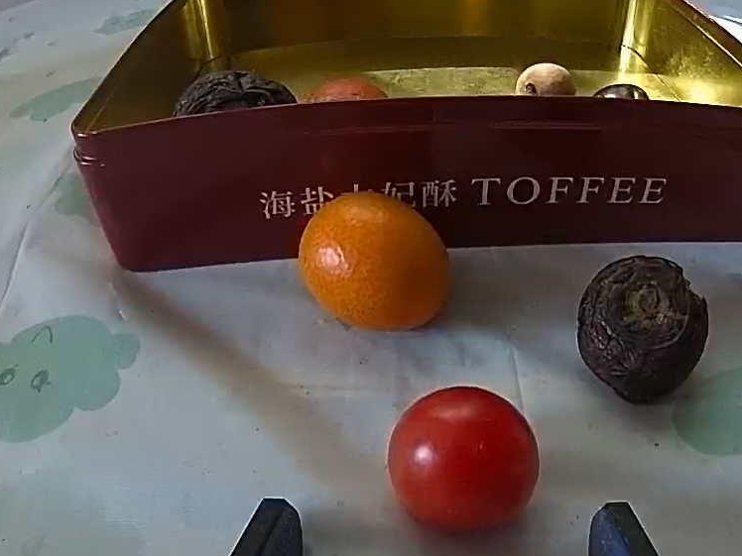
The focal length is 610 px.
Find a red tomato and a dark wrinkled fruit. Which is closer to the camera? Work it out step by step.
Red tomato: pixel (464, 453), depth: about 11.1 cm
Dark wrinkled fruit: pixel (640, 314), depth: about 14.3 cm
Comparison: 11.1 < 14.3
Answer: red tomato
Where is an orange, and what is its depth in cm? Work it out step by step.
Pixel: (376, 266)
Endpoints: (299, 260), (447, 260)
Size in the image = 447 - 299 = 148 px
Actual size: about 3.8 cm
Depth = focal length * actual size / size in the image = 610 * 3.8 / 148 = 15.7 cm
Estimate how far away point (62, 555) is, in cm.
11.7
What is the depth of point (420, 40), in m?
0.29
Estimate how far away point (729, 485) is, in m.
0.13
